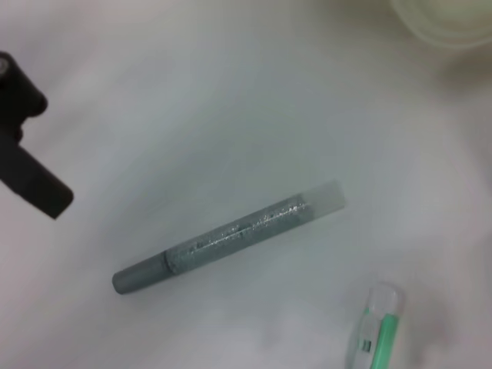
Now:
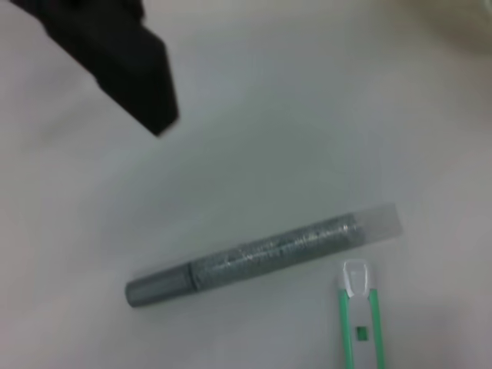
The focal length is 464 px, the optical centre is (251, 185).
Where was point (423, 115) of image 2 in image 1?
[359, 97]
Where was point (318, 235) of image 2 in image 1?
[272, 217]
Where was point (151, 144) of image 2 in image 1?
[121, 148]
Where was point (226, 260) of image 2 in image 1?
[195, 247]
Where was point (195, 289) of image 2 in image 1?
[172, 273]
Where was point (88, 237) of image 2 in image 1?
[76, 237]
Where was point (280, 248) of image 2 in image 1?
[241, 232]
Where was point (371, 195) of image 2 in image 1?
[317, 175]
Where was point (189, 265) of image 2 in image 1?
[164, 254]
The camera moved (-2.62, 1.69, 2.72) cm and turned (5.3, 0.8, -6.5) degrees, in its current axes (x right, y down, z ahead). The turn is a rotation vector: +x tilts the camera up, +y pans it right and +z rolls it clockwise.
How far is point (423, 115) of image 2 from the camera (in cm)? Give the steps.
In image 1: (359, 97)
Lens distortion: small
Corrected for the turn = (359, 97) rotated by (-5.3, -0.8, 6.5) degrees = (358, 153)
Shift in x = 358 - 423 = -65 px
Pixels from centre = 358 - 251 = 107 px
Depth = (focal length × move right - pixels from centre × move ahead) / shift = (464 × (-2.62) - 107 × 2.72) / (-65) = (-1215.68 - 291.04) / (-65) = -1506.72 / (-65) = 23.2 cm
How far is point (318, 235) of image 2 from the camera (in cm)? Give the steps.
In image 1: (272, 217)
Lens distortion: small
Corrected for the turn = (272, 217) rotated by (-5.3, -0.8, 6.5) degrees = (259, 262)
Shift in x = 259 - 318 = -59 px
Pixels from centre = 259 - 251 = 8 px
Depth = (focal length × move right - pixels from centre × move ahead) / shift = (464 × (-2.62) - 8 × 2.72) / (-59) = (-1215.68 - 21.76) / (-59) = -1237.44 / (-59) = 21.0 cm
